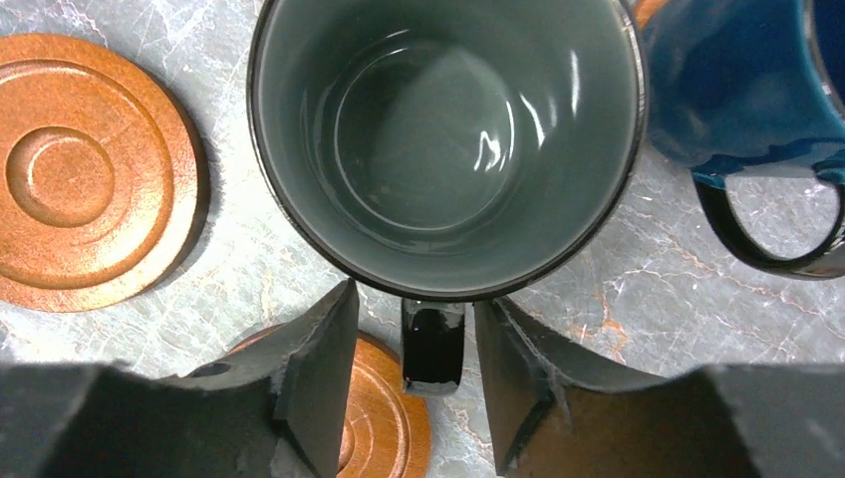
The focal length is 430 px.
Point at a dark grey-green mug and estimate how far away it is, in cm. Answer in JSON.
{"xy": [447, 112], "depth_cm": 14.7}
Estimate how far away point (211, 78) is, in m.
0.180
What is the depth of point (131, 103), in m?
0.169
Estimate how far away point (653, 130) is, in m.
0.180
